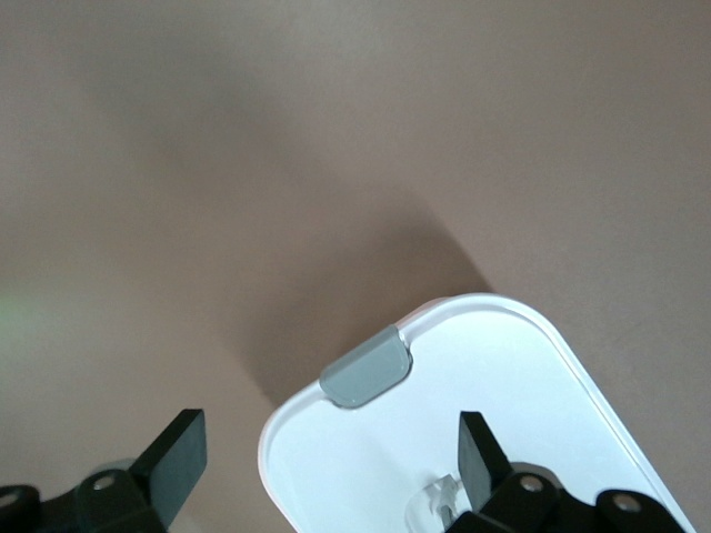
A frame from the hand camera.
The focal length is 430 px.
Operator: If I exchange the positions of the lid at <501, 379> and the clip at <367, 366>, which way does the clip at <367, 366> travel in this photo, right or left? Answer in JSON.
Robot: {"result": "right"}
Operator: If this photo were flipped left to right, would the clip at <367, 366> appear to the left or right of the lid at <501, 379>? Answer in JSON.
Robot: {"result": "right"}
